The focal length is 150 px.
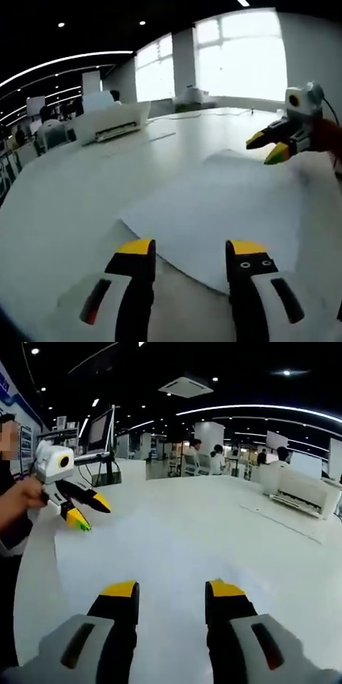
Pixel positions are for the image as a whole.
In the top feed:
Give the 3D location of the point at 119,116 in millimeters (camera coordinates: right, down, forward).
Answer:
(-272, -282, 710)

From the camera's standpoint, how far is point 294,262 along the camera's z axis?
0.295 feet

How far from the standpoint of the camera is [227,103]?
7.696 ft

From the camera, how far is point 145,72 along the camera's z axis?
3569 mm

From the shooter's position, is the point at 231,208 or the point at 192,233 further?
the point at 231,208

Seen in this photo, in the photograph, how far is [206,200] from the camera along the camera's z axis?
20.7 centimetres

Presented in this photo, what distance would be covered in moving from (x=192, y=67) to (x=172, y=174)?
9.953 ft

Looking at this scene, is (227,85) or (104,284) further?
(227,85)

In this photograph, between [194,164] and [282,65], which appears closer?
[194,164]

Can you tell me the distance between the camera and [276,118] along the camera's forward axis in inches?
37.01

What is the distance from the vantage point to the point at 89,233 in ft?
0.550

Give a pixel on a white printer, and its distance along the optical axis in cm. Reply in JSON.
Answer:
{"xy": [114, 122], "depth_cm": 71.9}

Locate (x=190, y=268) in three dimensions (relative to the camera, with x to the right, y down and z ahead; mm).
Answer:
(15, 91, 118)

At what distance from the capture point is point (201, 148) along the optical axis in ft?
1.308

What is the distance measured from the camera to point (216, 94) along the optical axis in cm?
243.1

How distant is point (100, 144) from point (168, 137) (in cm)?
30.3

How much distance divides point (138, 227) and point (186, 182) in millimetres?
117

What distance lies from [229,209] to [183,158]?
0.189 metres

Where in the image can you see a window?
(239, 53)

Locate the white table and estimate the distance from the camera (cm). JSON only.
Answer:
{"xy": [67, 206], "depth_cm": 22.1}
